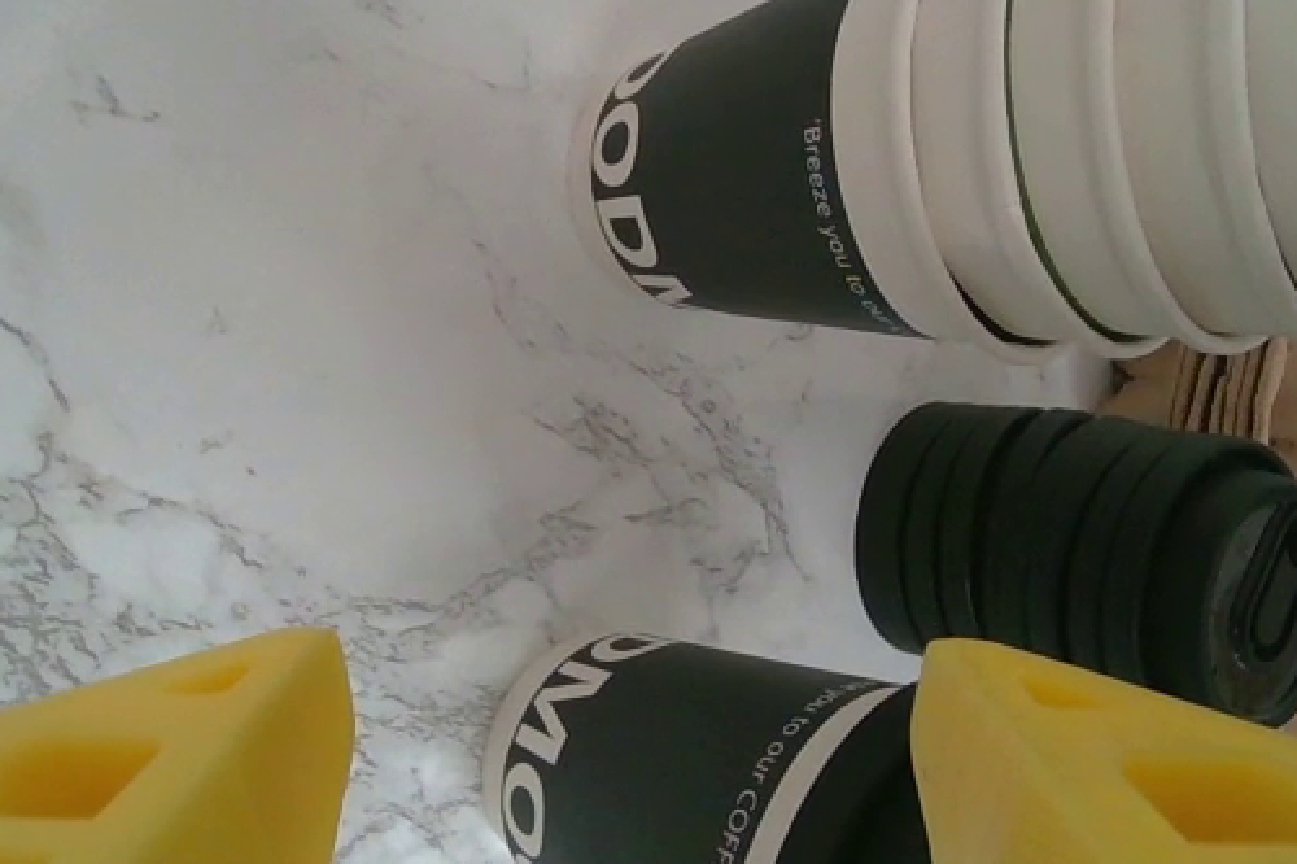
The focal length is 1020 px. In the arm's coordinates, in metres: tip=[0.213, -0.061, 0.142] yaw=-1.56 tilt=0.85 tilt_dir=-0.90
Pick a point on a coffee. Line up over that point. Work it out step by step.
Coffee: at (686, 790)
Where the gripper would land: (179, 499)
Offset right in the image ≈ 0.066 m
Offset up in the image ≈ -0.051 m
Image right, in the arm's axes = (cos(yaw), sin(yaw)) = (cos(-1.56), sin(-1.56)) = (0.011, -1.000)
Image up, in the arm's axes = (-sin(yaw), cos(yaw)) = (1.000, 0.011)
Move = offset right · image right + offset up · image up = 0.066 · (0.011, -1.000) + (-0.051) · (1.000, 0.011) = (-0.050, -0.067) m
New position = tip + move = (0.213, -0.061) + (-0.050, -0.067) = (0.163, -0.128) m
Length of the move = √((-0.050)² + (-0.067)²) = 0.084 m
Lined up before the move (within 0.02 m)? 0.084 ≥ 0.02, so no
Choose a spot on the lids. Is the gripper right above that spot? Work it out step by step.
Lids: at (1098, 553)
Where the gripper would land: (179, 499)
Offset right in the image ≈ 0.209 m
Offset up in the image ≈ -0.025 m
Image right, in the arm's axes = (cos(yaw), sin(yaw)) = (cos(-1.56), sin(-1.56)) = (0.011, -1.000)
Image up, in the arm's axes = (-sin(yaw), cos(yaw)) = (1.000, 0.011)
Move = offset right · image right + offset up · image up = 0.209 · (0.011, -1.000) + (-0.025) · (1.000, 0.011) = (-0.023, -0.209) m
New position = tip + move = (0.213, -0.061) + (-0.023, -0.209) = (0.190, -0.270) m
Length of the move = √((-0.023)² + (-0.209)²) = 0.210 m
Lined up (within 0.02 m)? 0.210 ≥ 0.02, so no
